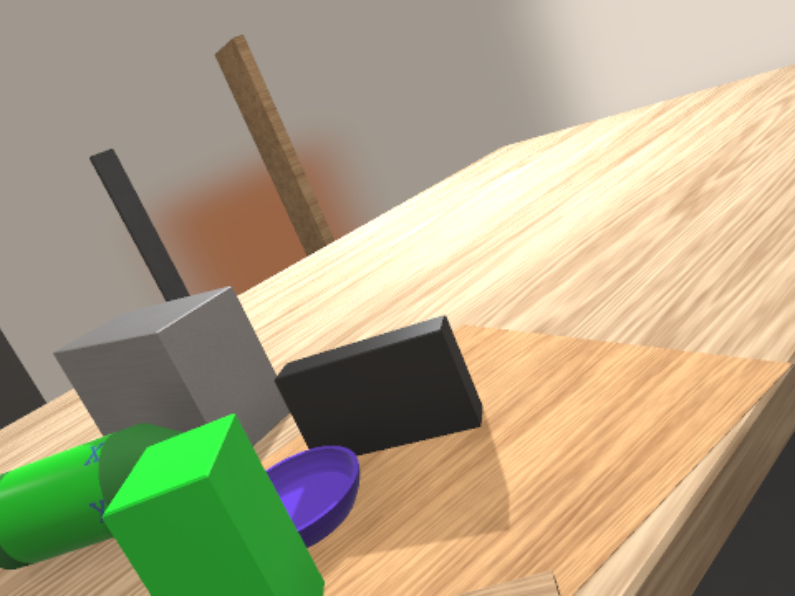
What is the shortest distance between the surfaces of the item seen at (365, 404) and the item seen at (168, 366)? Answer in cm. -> 6.9
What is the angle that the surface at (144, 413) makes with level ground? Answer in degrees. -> 90
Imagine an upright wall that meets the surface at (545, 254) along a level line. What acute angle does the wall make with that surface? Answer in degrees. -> 90
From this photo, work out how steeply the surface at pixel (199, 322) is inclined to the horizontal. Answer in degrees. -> 90
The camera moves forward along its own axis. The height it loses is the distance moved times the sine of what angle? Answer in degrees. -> 16
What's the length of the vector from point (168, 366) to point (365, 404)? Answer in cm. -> 13.7
